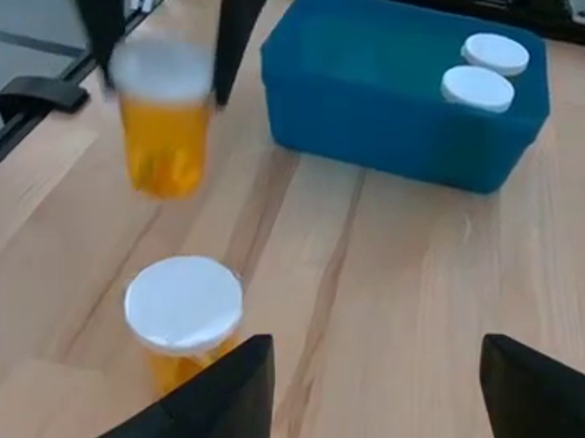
### Suppose a gust pushed the white cap near (185, 292) leftward in the camera's view. Would that bring it nearer to the pale round cap near (493, 51) side to side?
A: yes
B: no
B: no

### Suppose the white cap near (185, 292) were carried across to the other side of the gripper. Would the gripper then be to the right of it, as the camera sees it?
A: no
B: yes
A: no

### Imagine wiping the image blank with a sideways stroke beginning at the right border. Does the pale round cap near (493, 51) vanish ahead of the centre point?
A: no
B: yes
B: yes

